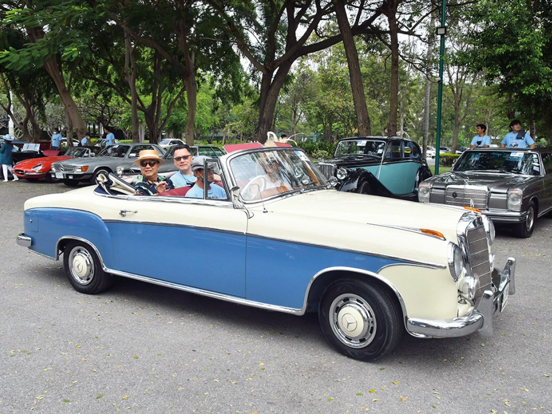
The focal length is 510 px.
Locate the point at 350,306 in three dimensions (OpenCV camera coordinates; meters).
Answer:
(0.58, 0.79, 4.04)

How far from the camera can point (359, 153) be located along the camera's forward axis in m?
12.2

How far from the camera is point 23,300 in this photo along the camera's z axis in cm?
555

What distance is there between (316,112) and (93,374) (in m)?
38.3

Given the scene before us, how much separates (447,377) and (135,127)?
21.5 meters

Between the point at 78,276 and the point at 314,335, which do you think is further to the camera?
the point at 78,276

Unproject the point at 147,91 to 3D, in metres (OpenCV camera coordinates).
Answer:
(-7.79, -6.96, 30.98)

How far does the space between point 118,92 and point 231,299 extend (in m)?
27.8

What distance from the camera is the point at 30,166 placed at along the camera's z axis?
1779 cm

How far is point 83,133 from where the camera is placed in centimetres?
2109

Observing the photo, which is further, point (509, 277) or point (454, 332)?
point (509, 277)

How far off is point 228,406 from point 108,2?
583 inches

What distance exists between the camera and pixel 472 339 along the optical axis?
15.1ft

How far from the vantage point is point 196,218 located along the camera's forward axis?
186 inches

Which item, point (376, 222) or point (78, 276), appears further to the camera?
point (78, 276)

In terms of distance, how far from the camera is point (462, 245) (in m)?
3.91

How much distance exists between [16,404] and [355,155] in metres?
9.73

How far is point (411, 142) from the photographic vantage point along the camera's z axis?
12995 mm

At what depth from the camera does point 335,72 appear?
126 ft

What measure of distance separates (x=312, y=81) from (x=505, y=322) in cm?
3893

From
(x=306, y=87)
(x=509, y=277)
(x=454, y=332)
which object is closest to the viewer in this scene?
(x=454, y=332)

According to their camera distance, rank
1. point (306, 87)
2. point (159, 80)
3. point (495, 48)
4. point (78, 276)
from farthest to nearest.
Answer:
point (306, 87) > point (159, 80) > point (495, 48) > point (78, 276)

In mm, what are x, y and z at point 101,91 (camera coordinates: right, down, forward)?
(-11189, -7427, 32873)
